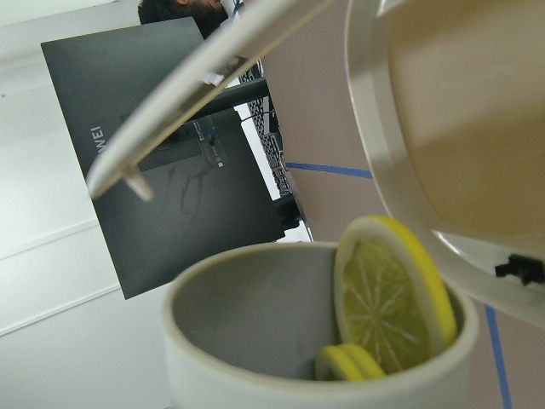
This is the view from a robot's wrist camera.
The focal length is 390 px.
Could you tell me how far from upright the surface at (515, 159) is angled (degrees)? 9
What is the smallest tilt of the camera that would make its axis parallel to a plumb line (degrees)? 75
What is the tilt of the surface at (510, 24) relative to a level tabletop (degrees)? 70
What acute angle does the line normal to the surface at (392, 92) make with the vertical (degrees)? 87
